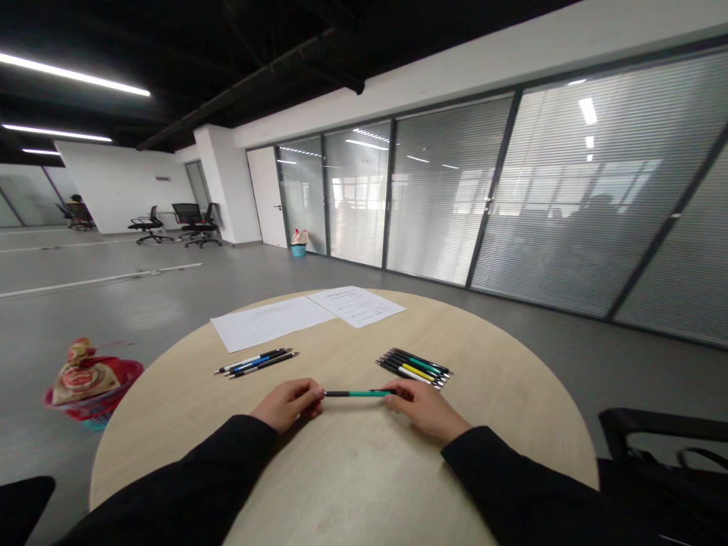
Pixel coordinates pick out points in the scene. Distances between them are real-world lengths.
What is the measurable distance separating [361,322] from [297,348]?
20.4 cm

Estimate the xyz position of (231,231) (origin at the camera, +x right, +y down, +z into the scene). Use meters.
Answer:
(-3.085, -1.279, 5.593)

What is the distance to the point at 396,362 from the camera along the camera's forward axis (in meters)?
0.529

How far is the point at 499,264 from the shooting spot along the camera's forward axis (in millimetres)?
2855

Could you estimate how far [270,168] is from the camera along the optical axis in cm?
446.3

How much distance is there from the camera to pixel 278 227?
16.574ft

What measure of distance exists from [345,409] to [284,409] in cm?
11.3

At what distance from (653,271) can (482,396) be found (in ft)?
7.713

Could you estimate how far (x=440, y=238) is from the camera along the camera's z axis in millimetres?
6701

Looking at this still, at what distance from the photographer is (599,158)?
6.110 metres

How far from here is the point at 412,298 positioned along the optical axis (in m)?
0.928

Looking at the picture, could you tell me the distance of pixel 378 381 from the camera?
458mm

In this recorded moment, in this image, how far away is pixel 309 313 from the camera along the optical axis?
74.5 centimetres

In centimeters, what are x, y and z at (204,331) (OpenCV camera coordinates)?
(-41.4, 20.2, 62.3)

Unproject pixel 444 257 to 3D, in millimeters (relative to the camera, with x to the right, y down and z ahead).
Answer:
(1822, -464, 5524)
